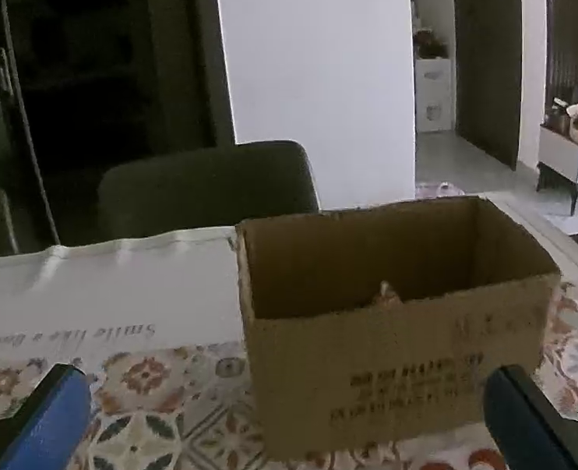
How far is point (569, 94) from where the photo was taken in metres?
2.311

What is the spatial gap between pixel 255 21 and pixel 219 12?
110 millimetres

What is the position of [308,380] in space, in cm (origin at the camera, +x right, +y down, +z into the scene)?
(1.3, 10.1, 32.1)

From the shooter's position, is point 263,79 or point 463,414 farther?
point 263,79

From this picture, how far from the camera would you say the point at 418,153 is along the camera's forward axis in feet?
10.651

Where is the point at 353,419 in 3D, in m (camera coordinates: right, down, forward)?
(0.049, 0.141, 0.346)

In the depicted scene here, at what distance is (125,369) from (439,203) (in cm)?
36.5

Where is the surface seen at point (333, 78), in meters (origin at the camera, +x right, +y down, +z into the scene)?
(0.140, -0.487, 1.433)

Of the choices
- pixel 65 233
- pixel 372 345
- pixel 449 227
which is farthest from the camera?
pixel 65 233

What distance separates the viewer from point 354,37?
1383mm

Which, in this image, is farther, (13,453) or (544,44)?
(544,44)

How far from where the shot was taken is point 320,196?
1610 millimetres

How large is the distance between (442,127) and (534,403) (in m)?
3.815

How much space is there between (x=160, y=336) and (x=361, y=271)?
24.6 centimetres

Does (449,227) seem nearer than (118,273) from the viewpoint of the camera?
Yes

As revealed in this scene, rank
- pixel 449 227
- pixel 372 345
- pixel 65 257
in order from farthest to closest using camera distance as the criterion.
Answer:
pixel 65 257 → pixel 449 227 → pixel 372 345

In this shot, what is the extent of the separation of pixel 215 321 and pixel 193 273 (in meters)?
0.122

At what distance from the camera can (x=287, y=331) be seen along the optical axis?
298 millimetres

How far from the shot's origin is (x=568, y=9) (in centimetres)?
209.0

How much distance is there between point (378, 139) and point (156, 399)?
1.278 m

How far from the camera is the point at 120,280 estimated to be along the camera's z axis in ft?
2.140

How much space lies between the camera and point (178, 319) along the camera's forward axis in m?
0.560

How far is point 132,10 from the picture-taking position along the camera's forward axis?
143.3cm
